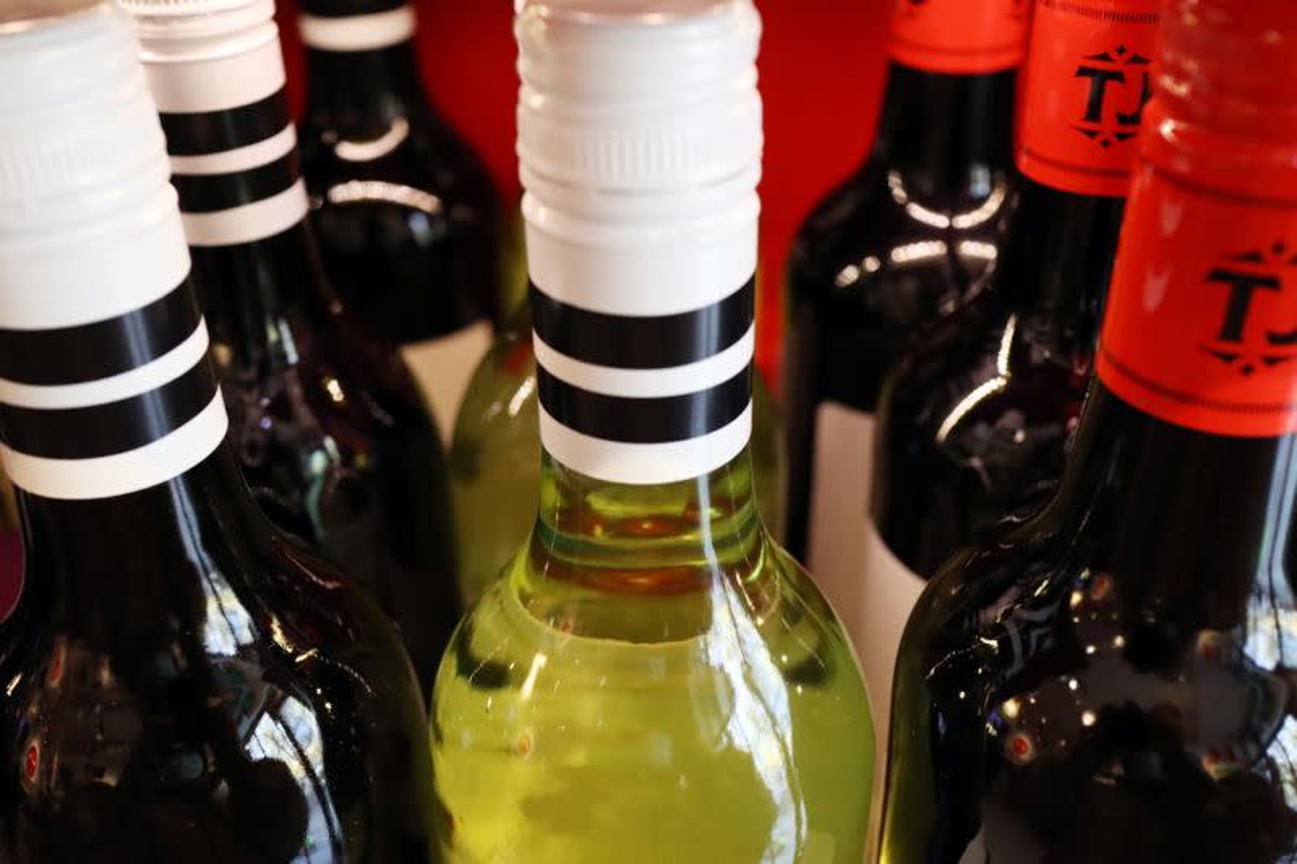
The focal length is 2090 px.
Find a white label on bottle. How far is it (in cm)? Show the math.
Location: (842, 509)
Opposite edges: (842, 406), (858, 649)
Size in the image = sqrt((858 - 842)^2 + (649 - 406)^2) = 244 px
Real size: about 5.0 cm
Depth = focal length * real size / size in the image = 2090 * 5.0 / 244 = 42.8 cm
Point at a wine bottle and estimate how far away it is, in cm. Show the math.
Location: (517, 457)
Opposite edges: (449, 461), (780, 441)
Size in the image = sqrt((780 - 449)^2 + (461 - 441)^2) = 332 px
Real size: about 6.5 cm
Depth = focal length * real size / size in the image = 2090 * 6.5 / 332 = 40.9 cm
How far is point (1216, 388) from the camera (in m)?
0.273
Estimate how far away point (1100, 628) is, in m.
0.297
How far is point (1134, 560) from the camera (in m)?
0.297
